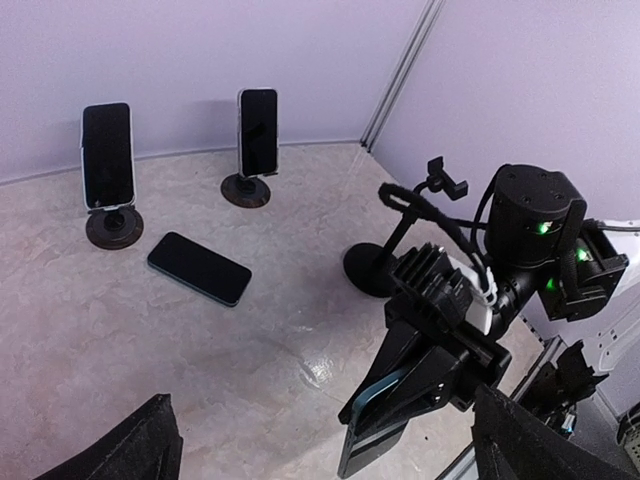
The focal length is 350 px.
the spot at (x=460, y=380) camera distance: 21.8 centimetres
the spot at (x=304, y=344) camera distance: 46.6 centimetres
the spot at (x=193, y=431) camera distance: 33.4 centimetres
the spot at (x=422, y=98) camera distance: 84.3 centimetres
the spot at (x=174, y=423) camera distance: 9.4 centimetres
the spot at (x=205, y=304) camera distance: 45.4 centimetres
